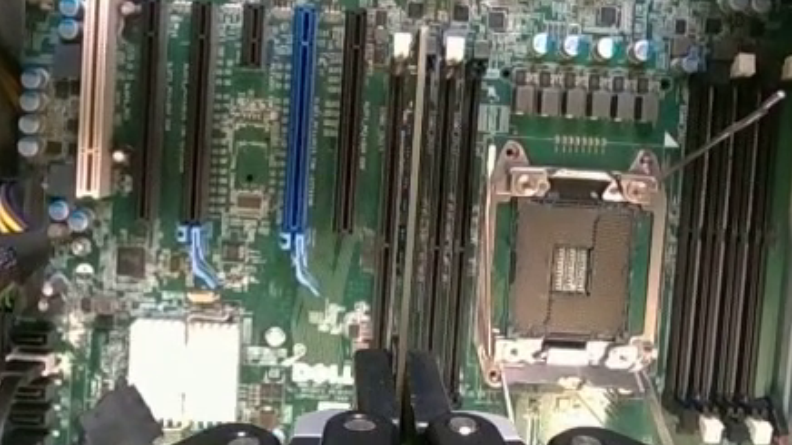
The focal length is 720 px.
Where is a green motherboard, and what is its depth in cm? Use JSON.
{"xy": [331, 69], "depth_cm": 29.1}
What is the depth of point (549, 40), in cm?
28.5
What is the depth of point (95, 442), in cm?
23.2
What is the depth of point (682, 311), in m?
0.296
